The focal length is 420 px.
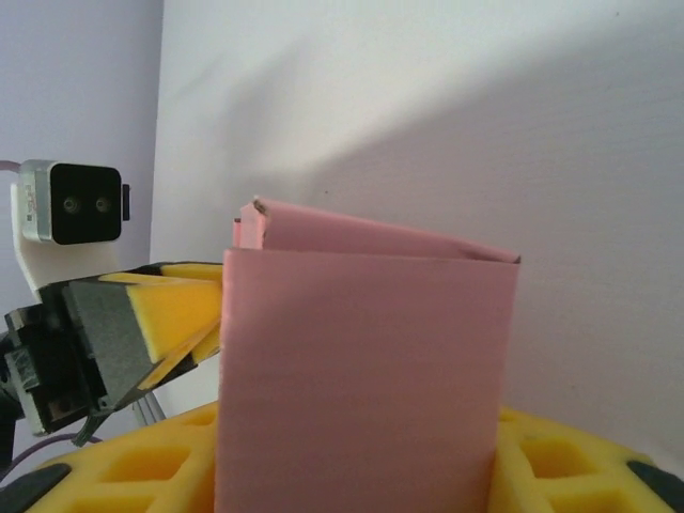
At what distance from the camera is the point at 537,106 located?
0.391 ft

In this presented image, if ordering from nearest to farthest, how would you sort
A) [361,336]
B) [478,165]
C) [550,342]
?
[361,336] < [550,342] < [478,165]

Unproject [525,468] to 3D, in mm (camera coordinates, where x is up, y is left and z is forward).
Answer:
(-32, -28, 63)

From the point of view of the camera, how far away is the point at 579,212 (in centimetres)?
10.9

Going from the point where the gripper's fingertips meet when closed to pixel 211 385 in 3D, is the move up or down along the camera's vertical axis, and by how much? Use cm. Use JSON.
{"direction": "down", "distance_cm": 7.8}

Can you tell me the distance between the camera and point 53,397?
19.3 centimetres

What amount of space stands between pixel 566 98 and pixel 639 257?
0.046 m

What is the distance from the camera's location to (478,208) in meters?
0.135

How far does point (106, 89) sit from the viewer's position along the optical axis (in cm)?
62.5

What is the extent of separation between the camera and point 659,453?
93mm

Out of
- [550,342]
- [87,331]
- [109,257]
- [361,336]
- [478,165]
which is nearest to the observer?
[361,336]

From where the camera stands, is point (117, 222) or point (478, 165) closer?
point (478, 165)

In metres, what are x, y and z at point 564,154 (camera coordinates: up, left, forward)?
(0.028, -0.060, 0.112)

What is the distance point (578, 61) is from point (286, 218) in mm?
97

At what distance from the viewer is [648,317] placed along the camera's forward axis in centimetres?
9.5

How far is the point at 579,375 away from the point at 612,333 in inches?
0.56

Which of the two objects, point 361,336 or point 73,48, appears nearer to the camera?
point 361,336

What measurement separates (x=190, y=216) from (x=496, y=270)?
41.6cm

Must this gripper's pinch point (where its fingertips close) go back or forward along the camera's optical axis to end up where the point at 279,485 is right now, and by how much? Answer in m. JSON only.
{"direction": "back", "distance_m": 0.032}

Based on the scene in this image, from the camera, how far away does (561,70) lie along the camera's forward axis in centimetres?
11.3

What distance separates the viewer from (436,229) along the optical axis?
15.1 centimetres

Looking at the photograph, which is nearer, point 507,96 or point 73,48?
point 507,96

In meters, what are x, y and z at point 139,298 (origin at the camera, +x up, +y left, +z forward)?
(-0.017, 0.084, 0.170)

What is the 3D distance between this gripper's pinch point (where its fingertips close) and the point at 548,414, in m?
0.060

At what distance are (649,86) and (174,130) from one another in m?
0.511

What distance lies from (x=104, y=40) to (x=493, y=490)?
76.0 centimetres

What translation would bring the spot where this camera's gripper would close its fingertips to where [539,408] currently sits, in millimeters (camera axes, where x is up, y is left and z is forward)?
(-7, -54, 23)
